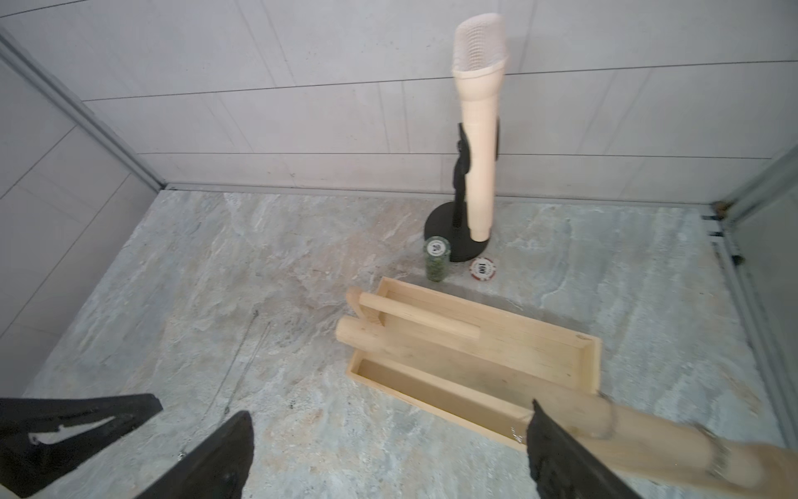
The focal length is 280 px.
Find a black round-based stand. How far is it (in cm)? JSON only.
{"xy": [439, 226], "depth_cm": 49.8}
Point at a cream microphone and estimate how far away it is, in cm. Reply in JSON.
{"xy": [480, 49], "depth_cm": 23.7}
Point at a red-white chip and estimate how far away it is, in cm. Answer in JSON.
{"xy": [483, 267], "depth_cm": 46.2}
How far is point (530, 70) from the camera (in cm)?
36.2
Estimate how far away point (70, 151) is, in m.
0.583
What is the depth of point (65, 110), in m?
0.561
